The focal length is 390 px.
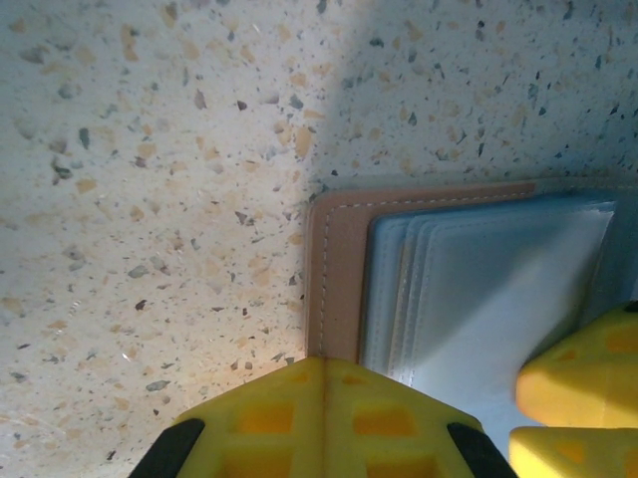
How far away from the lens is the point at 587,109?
0.323 ft

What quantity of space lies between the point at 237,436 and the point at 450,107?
7.6 centimetres

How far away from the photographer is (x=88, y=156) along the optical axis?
0.062 metres

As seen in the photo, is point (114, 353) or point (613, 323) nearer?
point (114, 353)

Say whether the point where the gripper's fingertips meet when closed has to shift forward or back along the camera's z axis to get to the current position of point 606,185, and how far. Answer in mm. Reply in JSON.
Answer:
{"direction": "forward", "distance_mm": 18}

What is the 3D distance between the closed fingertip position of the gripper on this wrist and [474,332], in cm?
3.9

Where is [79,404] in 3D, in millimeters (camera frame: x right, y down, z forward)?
(-48, 33, 77)

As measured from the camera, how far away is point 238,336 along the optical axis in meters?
0.085

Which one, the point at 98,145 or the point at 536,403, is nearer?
the point at 98,145

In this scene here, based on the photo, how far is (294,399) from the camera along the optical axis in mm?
71

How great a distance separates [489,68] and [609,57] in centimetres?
3.7

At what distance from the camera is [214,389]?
8.8 cm

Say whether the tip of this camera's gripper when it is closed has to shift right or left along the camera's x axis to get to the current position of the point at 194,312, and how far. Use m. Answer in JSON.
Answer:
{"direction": "left", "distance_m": 0.027}

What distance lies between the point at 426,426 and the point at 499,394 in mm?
58

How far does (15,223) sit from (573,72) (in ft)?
0.395

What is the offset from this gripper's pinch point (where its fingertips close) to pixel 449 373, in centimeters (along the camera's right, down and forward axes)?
(3.2, 0.0, 0.6)

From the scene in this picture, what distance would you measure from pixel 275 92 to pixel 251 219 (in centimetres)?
2.4

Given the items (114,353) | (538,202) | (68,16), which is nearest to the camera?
(68,16)

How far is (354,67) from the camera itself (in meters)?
0.073

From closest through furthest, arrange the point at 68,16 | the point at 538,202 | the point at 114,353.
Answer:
the point at 68,16
the point at 114,353
the point at 538,202

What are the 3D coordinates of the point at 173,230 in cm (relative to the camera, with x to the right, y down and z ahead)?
(-2.7, -0.1, 7.2)

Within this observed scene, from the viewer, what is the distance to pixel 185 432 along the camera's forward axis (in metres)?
0.061

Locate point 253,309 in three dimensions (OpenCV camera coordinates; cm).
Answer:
(-1.4, 1.5, 8.4)

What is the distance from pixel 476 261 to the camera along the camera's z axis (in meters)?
0.090

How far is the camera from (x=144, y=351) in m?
0.078

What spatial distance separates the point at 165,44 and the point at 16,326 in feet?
0.181

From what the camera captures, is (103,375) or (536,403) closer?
(103,375)
